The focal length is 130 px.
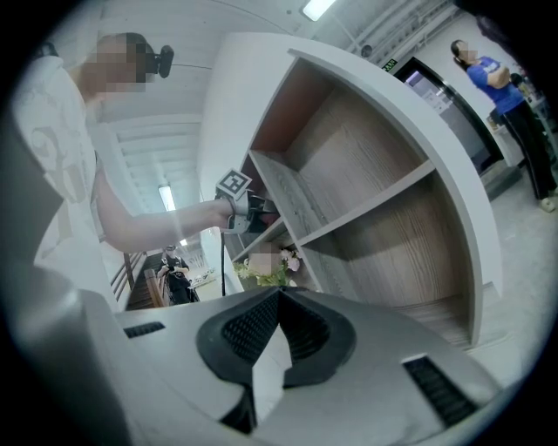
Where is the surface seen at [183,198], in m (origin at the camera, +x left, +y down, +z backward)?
(2.095, -0.486, -2.479)

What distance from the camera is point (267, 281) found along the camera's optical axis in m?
0.514

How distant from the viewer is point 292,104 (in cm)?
24.4

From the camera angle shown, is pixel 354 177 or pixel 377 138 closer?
pixel 377 138

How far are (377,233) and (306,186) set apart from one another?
0.226 metres

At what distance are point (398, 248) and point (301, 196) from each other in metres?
0.266

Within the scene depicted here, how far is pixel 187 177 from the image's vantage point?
2.110 meters

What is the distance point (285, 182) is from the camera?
1.114 ft

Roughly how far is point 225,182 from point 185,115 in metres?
1.678

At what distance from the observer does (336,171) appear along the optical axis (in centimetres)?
30.0

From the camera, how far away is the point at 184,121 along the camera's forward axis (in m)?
1.140

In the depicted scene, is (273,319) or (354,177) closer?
(273,319)

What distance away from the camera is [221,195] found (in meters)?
0.307

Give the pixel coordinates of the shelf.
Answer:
(368, 204)

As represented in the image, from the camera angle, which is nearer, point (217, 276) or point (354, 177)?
point (354, 177)

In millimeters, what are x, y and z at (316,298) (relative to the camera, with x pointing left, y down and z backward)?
(-27, 57, -86)

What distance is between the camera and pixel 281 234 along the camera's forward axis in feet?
1.642

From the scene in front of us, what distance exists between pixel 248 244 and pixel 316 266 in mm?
349
